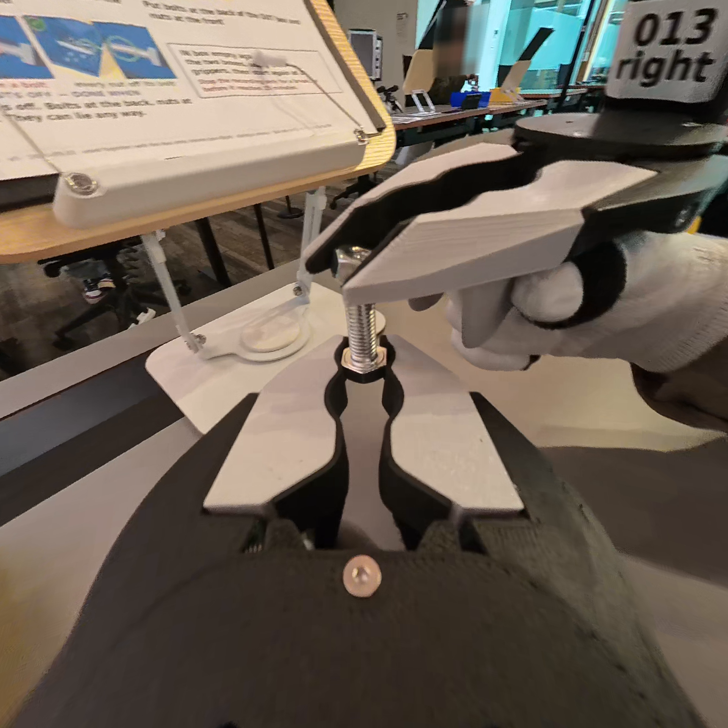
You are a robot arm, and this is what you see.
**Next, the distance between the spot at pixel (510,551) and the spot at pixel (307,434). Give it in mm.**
About 50 millimetres, straight-line.

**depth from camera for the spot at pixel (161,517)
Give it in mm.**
Looks like 61 millimetres.

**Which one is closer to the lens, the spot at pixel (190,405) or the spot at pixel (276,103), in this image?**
It's the spot at pixel (276,103).

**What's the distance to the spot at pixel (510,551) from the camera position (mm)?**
56 millimetres, roughly.

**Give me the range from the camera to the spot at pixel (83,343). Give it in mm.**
Maybe 1520 millimetres.

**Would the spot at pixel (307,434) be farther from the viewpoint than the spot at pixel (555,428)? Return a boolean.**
False

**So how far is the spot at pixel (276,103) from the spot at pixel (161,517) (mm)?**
~284 millimetres

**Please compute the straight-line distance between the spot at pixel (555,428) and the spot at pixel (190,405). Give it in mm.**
311 millimetres

